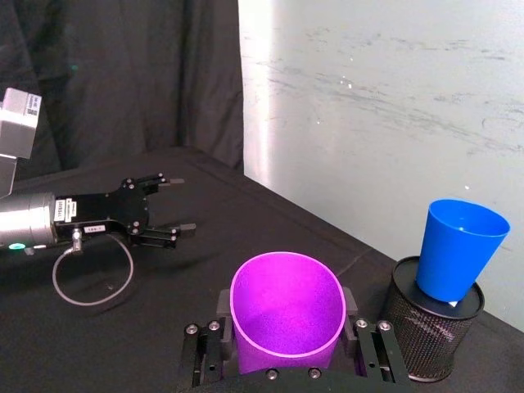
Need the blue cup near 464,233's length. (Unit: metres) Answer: 0.096
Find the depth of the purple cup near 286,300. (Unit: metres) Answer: 0.177
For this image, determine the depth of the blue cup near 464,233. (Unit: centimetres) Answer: 25.7
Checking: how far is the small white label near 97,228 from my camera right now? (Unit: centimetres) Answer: 36.2
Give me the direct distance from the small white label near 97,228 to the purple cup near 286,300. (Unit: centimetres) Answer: 27.3
